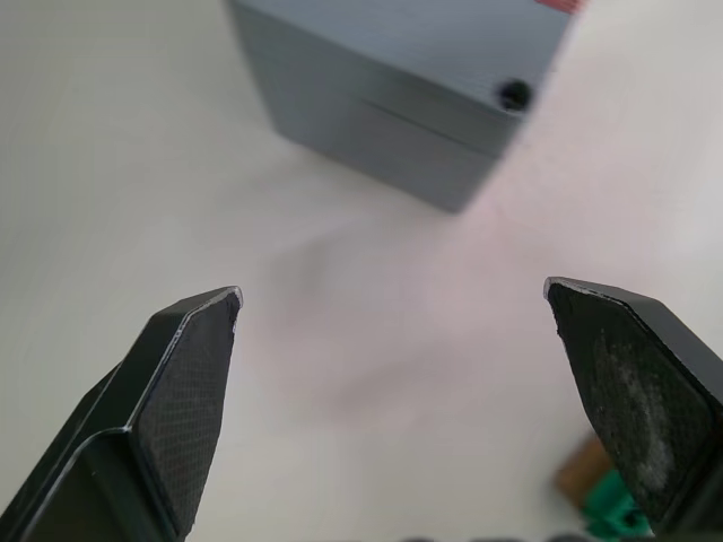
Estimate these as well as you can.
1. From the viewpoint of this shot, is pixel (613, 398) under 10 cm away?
Yes
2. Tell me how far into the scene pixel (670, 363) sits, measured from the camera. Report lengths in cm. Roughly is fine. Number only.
6
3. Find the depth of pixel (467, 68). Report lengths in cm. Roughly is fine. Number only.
10
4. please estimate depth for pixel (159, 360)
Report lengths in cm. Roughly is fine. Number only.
6
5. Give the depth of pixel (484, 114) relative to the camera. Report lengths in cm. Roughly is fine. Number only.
10
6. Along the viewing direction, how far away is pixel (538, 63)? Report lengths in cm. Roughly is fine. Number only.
10
